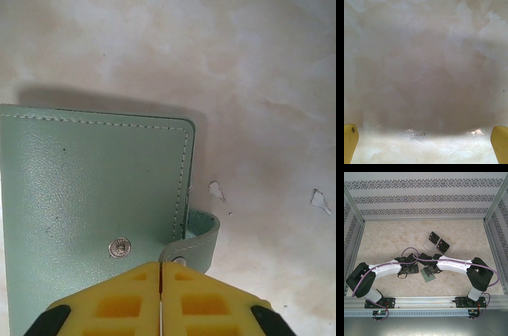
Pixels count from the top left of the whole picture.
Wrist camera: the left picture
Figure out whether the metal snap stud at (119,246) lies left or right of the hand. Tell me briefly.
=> left
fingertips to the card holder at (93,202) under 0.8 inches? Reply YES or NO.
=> NO.
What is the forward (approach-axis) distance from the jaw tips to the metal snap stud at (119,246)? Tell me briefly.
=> 0.7 inches forward.
